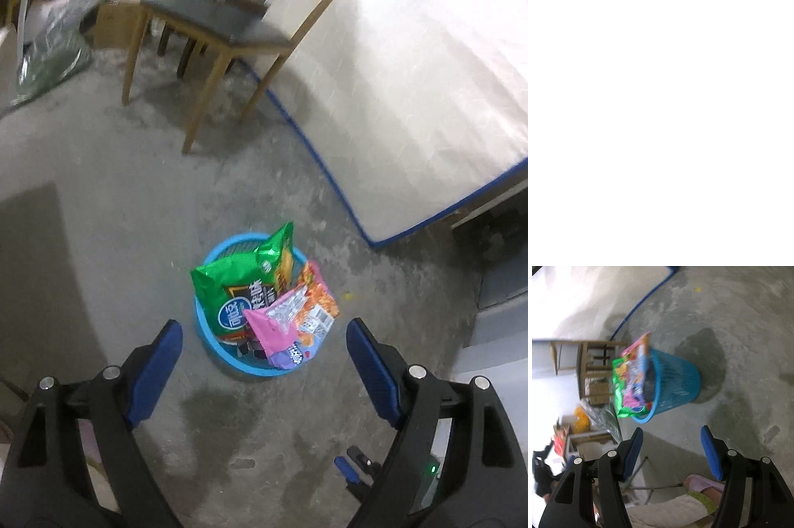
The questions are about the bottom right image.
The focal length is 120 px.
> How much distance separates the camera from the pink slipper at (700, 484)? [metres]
The pink slipper at (700, 484) sits about 0.401 metres away.
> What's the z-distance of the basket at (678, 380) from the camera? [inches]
It's roughly 13.1 inches from the lens.
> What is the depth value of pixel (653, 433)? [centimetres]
Approximately 70.7 centimetres.
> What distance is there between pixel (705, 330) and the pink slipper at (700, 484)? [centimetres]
I get 59.7 centimetres.
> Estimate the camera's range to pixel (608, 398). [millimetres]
Close to 1620 millimetres.
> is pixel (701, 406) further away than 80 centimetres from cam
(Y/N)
N
